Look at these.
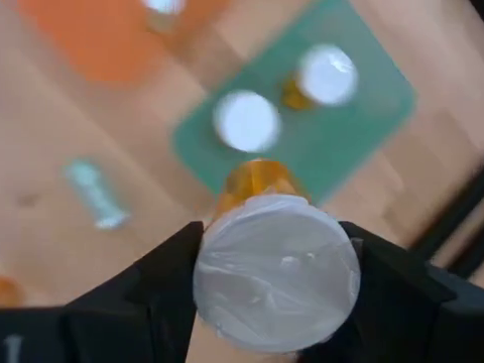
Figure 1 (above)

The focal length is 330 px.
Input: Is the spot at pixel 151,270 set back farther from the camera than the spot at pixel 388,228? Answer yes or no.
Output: No
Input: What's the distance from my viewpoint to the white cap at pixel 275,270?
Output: Around 8.6 centimeters.
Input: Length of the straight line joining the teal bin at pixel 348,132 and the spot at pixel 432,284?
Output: Just about 29.5 centimeters.
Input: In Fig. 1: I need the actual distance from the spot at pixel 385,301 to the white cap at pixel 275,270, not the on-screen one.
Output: Somewhere around 2.7 centimeters.
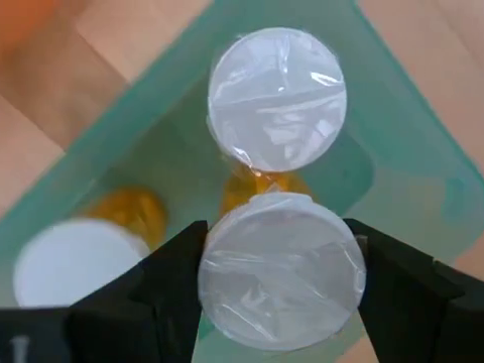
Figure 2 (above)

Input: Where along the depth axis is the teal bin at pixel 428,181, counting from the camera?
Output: Around 19.0 centimeters.
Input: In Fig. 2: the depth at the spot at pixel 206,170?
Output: Roughly 17.7 centimeters from the viewpoint.
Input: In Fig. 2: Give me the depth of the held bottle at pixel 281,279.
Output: That's 8.2 centimeters.
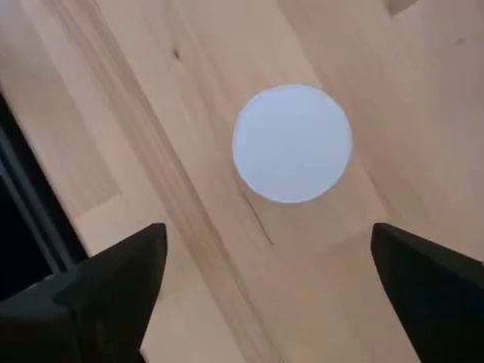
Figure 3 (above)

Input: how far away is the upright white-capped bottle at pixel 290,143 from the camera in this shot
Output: 12.4 centimeters from the camera.
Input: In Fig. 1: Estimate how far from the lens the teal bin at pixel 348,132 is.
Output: 34.2 centimeters.
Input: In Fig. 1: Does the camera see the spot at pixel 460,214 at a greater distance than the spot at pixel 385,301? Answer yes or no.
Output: Yes
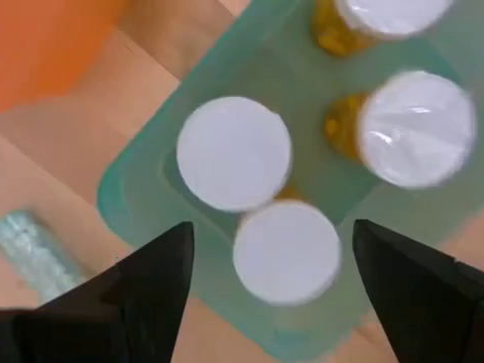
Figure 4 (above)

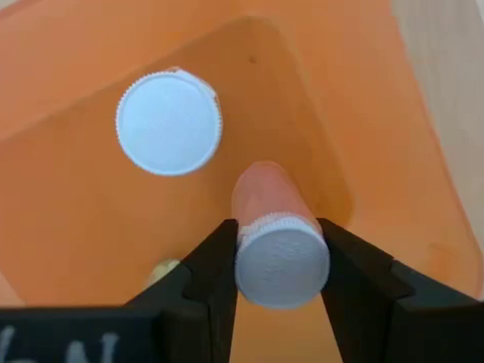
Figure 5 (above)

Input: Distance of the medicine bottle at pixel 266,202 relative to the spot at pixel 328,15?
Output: About 9.2 centimeters apart.
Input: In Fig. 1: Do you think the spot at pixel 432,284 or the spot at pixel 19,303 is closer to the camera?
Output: The spot at pixel 432,284 is nearer.
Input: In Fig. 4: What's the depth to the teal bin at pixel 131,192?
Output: Depth: 20.3 centimeters.
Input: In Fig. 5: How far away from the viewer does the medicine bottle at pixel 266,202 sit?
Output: Maybe 10.3 centimeters.
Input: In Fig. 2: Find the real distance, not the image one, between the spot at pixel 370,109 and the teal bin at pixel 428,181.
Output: I'd say 5.7 centimeters.
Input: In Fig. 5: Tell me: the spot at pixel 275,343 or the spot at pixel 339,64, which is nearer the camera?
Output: The spot at pixel 339,64 is closest.
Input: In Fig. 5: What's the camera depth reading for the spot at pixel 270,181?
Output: Looks like 12.7 centimeters.
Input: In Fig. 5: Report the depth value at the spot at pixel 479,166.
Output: Estimated at 15.6 centimeters.
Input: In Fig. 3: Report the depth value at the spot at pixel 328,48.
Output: It's about 17.9 centimeters away.
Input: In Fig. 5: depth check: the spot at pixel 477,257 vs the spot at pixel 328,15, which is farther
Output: That's the spot at pixel 477,257.
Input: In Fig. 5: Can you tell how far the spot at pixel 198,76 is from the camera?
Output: Looks like 14.3 centimeters.
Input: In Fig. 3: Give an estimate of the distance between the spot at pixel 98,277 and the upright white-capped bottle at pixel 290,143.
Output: Approximately 8.2 centimeters.
